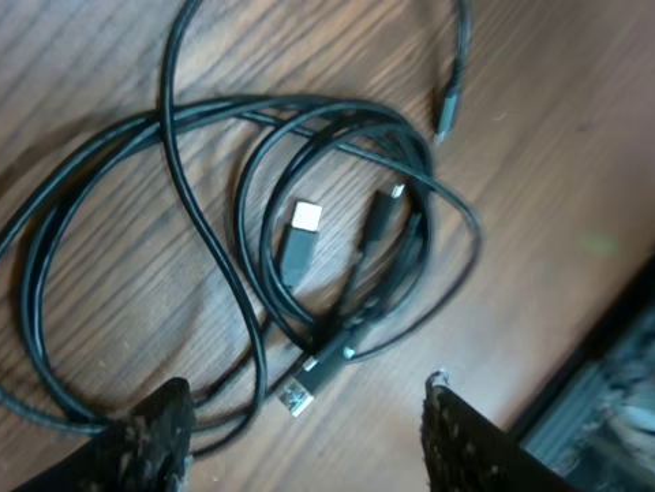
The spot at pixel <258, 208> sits 8.1 inches from the camera.
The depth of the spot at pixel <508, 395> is 14.0 inches.
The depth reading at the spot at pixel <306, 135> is 8.0 inches.
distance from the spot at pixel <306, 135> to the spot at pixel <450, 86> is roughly 3.2 inches
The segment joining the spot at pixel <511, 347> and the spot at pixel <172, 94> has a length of 11.5 inches.
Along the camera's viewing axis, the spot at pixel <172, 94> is 6.7 inches out.
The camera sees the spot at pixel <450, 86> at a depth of 8.9 inches.
